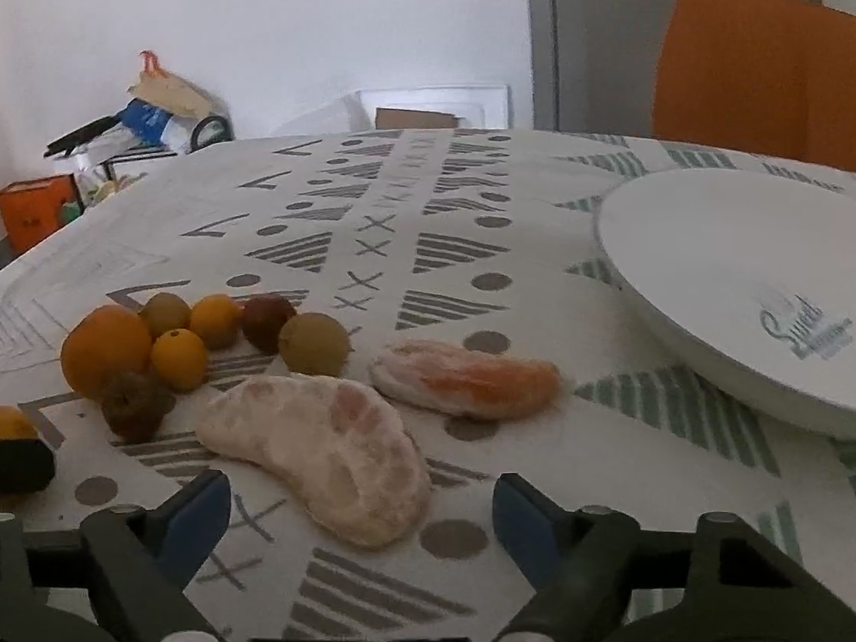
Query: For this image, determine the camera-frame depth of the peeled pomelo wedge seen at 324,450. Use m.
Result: It's 0.175 meters away.
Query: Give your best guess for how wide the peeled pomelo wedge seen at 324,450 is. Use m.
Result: roughly 0.041 meters
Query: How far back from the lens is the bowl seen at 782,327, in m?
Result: Roughly 0.203 meters from the viewpoint.
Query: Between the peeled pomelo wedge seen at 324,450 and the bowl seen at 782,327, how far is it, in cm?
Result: It's about 20.2 centimeters.
